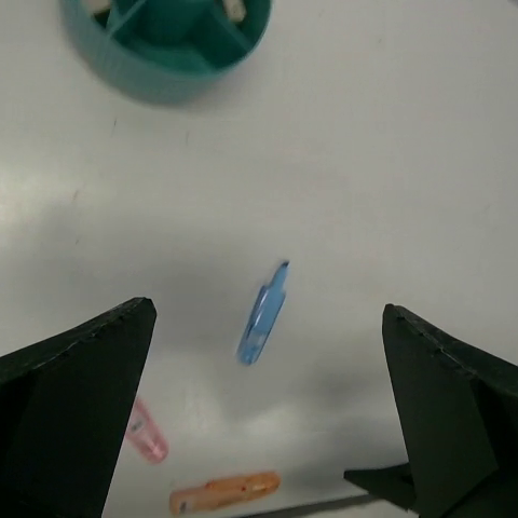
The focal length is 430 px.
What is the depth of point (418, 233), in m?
0.55
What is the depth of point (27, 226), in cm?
34.1
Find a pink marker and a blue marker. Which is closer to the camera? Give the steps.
Pink marker: pixel (142, 432), depth: about 38.9 cm
Blue marker: pixel (272, 296), depth: about 44.1 cm
Compare the depths: 38.9 < 44.1
Closer to the camera: pink marker
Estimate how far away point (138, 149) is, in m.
0.38
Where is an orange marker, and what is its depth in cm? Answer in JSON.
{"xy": [219, 493], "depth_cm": 43.7}
